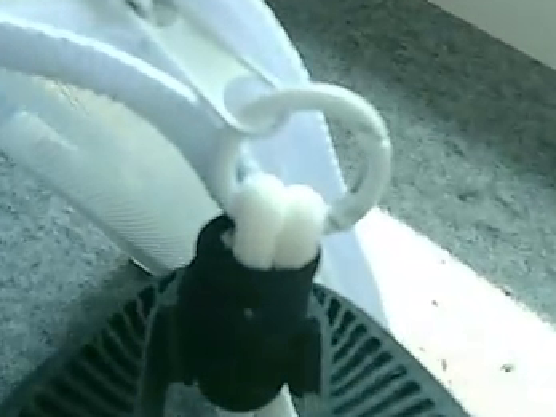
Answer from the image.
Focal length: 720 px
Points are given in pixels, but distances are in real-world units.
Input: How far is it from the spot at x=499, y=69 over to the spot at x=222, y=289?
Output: Around 14.1 inches, point to point.
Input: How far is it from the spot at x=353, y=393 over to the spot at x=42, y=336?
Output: Around 7.9 inches, point to point.
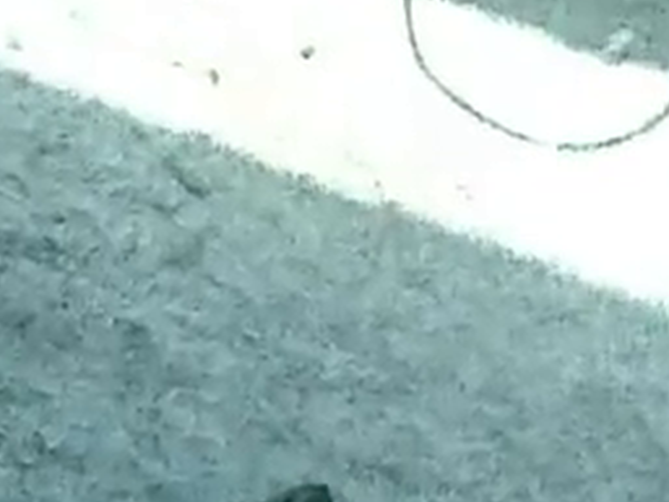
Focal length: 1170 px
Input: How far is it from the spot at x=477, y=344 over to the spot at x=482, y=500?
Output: Around 1.6 inches, point to point.
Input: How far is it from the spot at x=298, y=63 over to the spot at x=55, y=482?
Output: Around 5.2 inches, point to point.
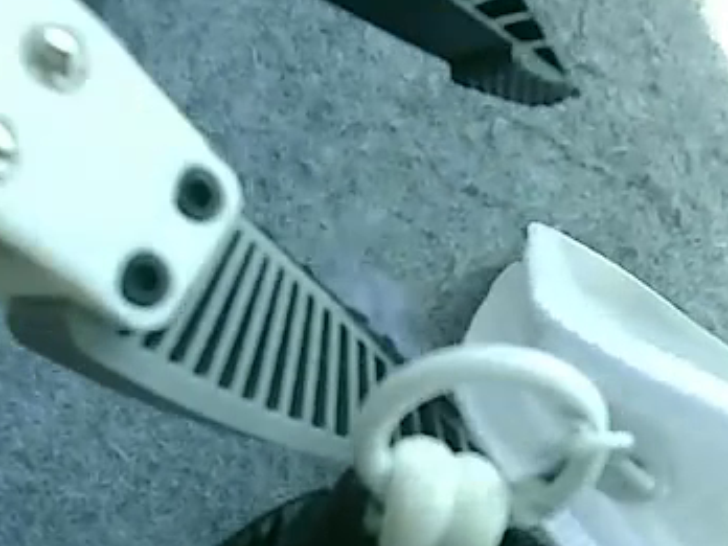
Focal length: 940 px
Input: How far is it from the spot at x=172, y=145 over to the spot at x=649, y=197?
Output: Around 9.8 inches, point to point.
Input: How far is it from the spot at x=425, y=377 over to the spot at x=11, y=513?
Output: Around 7.9 inches, point to point.
